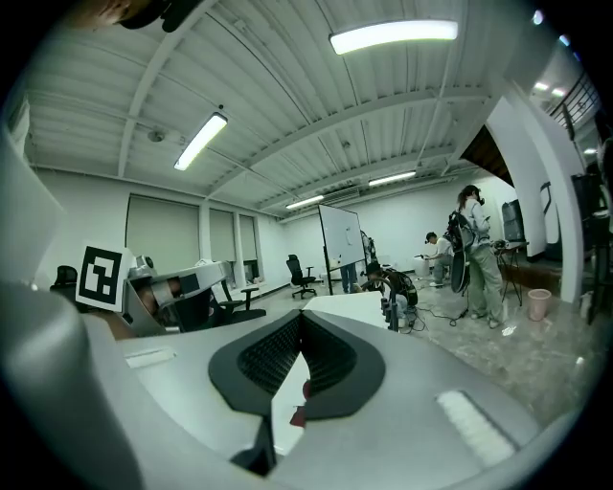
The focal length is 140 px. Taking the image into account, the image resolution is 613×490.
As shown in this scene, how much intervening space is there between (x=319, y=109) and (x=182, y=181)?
2.83 m

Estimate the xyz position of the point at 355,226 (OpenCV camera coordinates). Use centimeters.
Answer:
(87.6, -25.8, 242.8)

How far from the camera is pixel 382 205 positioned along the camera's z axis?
4.02 metres

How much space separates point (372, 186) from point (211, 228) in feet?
14.89

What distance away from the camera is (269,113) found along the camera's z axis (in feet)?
4.76

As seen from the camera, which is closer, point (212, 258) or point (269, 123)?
point (269, 123)

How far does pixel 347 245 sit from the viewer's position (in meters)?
2.09

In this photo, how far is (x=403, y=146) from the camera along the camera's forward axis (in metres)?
2.26

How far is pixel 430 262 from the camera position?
332.2 cm

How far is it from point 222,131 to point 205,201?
6.533ft

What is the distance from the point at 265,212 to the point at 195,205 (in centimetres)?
212.9

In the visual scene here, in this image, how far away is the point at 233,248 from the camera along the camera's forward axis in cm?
368.6

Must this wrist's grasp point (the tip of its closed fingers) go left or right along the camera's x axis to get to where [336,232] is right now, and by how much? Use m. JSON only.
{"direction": "right", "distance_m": 0.437}

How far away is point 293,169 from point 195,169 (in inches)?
75.04

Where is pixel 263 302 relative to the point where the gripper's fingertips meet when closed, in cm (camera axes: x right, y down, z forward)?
(-102.2, 148.4, 326.8)

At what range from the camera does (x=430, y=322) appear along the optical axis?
1.29m

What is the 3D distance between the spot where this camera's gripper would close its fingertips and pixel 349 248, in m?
2.11

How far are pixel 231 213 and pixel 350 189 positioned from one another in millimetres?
3354

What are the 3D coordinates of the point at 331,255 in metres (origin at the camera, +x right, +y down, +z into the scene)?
(0.330, 0.172, 1.775)

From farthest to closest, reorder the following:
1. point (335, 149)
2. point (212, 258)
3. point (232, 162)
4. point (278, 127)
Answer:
1. point (212, 258)
2. point (335, 149)
3. point (232, 162)
4. point (278, 127)

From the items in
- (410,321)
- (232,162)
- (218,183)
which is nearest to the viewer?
(410,321)

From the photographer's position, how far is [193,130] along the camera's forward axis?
1346 mm

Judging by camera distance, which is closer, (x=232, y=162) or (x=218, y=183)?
(x=232, y=162)

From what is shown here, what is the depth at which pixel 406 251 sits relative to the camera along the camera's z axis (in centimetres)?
373.1

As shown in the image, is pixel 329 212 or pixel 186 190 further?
pixel 186 190

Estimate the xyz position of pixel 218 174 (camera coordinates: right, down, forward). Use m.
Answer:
(-1.698, -1.311, 2.463)

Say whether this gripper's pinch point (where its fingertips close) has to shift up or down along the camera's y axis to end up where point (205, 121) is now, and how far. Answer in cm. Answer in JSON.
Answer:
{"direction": "up", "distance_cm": 154.8}
